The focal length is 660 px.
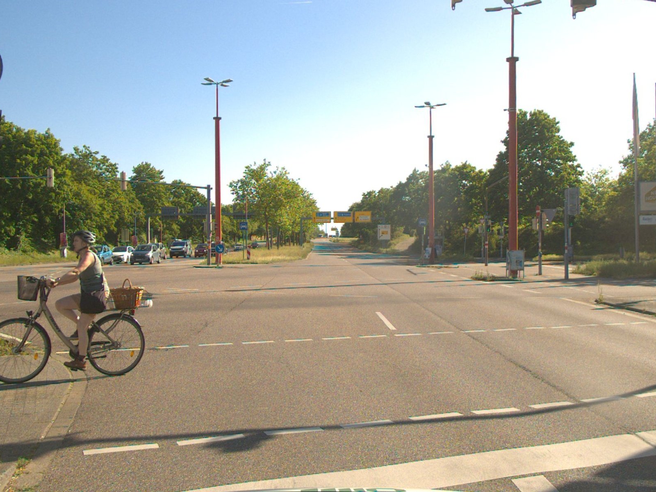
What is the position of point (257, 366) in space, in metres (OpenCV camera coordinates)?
(-0.93, 1.52, 8.79)

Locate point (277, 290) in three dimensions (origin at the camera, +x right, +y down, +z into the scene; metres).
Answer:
(-1.67, 1.40, 21.95)

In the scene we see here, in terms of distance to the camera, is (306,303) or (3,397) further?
(306,303)

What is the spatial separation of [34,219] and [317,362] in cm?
6598

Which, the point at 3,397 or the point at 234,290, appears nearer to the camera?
the point at 3,397

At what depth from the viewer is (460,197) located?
74487 millimetres

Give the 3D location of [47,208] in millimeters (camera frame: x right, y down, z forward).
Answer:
(-30091, -3847, 70473)

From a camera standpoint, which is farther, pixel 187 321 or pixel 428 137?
pixel 428 137

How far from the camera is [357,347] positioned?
10.2 meters

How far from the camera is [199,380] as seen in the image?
7.72 meters

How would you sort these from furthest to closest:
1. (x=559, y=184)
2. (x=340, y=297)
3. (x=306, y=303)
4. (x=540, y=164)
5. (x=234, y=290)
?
1. (x=540, y=164)
2. (x=559, y=184)
3. (x=234, y=290)
4. (x=340, y=297)
5. (x=306, y=303)

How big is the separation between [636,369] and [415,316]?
621cm

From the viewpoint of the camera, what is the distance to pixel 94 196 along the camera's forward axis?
254 feet

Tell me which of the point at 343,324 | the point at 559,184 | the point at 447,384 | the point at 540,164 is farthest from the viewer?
the point at 540,164

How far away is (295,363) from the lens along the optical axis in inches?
348

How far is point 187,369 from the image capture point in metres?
8.48

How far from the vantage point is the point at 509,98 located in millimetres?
32228

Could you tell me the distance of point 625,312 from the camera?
52.0ft

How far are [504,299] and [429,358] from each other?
10132 mm

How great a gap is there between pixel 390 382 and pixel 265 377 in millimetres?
1505

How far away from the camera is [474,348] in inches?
401

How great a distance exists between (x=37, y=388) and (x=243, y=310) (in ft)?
27.1

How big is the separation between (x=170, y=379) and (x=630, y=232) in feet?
226
